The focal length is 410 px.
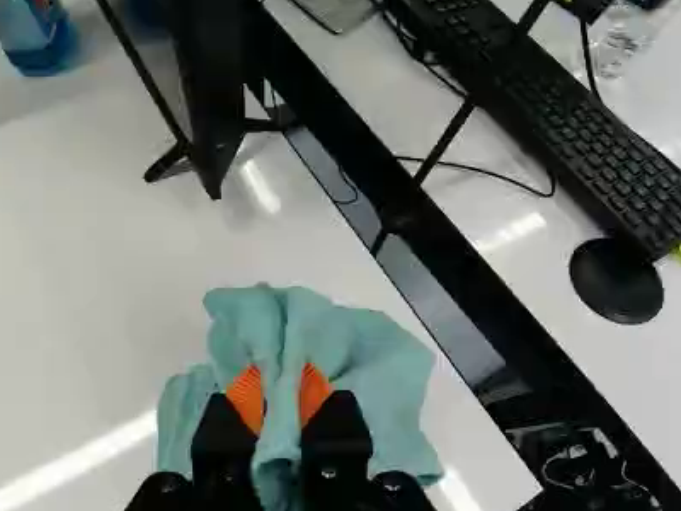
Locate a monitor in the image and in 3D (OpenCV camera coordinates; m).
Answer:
[203,41], at (-0.081, -0.124, 0.247)

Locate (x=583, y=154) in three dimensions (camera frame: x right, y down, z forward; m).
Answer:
(0.238, -0.097, 0.466)

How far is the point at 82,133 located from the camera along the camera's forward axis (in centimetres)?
42.1

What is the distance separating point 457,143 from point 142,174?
337 millimetres

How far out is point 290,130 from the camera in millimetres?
498

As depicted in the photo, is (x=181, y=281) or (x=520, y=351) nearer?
(x=181, y=281)

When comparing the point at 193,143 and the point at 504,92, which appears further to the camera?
the point at 504,92

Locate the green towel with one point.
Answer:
(293, 324)

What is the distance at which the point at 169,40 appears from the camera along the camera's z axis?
9.81 inches

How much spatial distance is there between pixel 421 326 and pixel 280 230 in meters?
0.162

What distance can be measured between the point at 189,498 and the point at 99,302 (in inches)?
11.33

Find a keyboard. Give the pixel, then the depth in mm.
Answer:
(542, 108), 488 mm

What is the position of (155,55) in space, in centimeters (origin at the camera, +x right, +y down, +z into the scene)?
(-14.0, -15.0, 31.1)

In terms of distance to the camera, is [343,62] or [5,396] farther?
[343,62]

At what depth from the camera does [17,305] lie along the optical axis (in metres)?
0.320

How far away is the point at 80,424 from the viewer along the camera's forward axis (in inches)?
11.16

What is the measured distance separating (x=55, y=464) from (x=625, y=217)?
544 millimetres

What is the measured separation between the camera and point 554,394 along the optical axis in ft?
1.323

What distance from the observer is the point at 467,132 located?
497 millimetres

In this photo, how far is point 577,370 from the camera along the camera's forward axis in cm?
38.4
